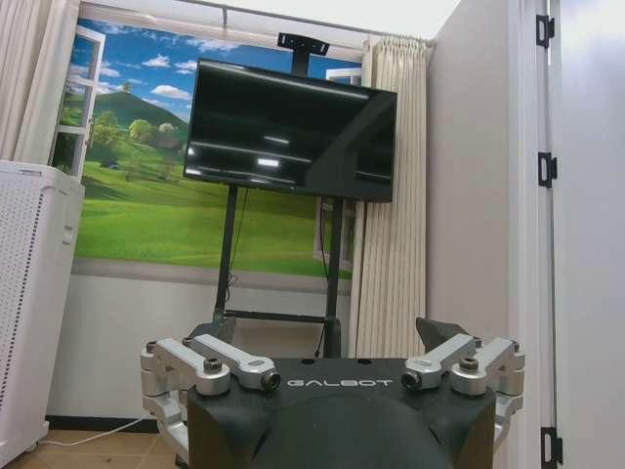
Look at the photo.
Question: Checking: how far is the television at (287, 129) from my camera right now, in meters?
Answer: around 1.78 m

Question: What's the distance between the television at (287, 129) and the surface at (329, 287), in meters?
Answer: around 0.78 m

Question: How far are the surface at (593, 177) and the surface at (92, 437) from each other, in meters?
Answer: around 2.27 m

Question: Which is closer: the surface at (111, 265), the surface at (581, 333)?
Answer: the surface at (581, 333)

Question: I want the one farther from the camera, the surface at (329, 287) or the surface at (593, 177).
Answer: the surface at (329, 287)

